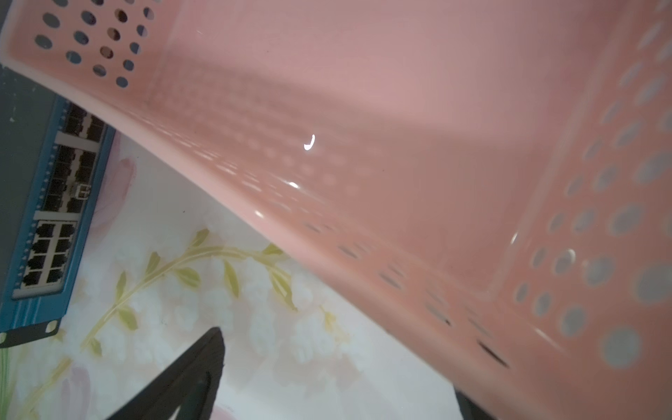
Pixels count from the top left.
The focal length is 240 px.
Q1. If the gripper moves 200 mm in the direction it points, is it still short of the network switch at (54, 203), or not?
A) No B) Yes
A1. A) No

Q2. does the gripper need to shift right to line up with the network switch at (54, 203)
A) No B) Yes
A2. A) No

